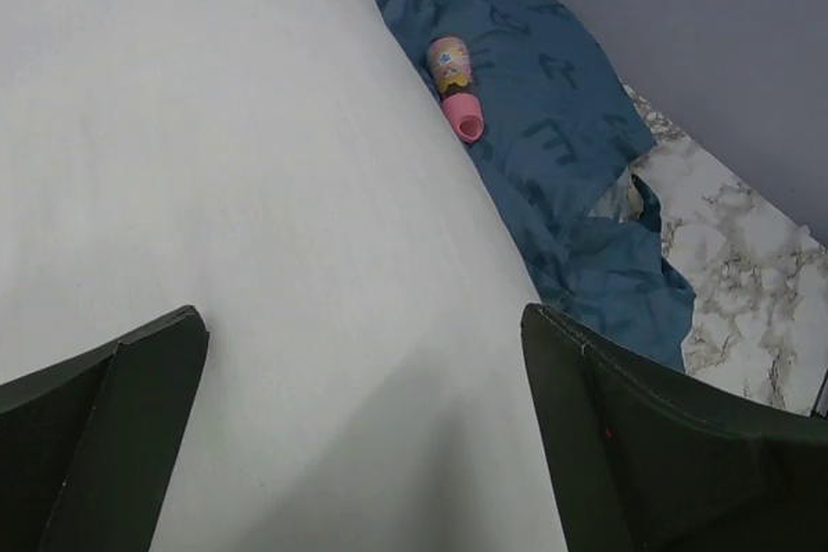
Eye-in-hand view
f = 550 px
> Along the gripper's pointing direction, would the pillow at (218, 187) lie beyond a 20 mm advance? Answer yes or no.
Yes
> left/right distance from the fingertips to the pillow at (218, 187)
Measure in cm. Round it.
Left: 5 cm
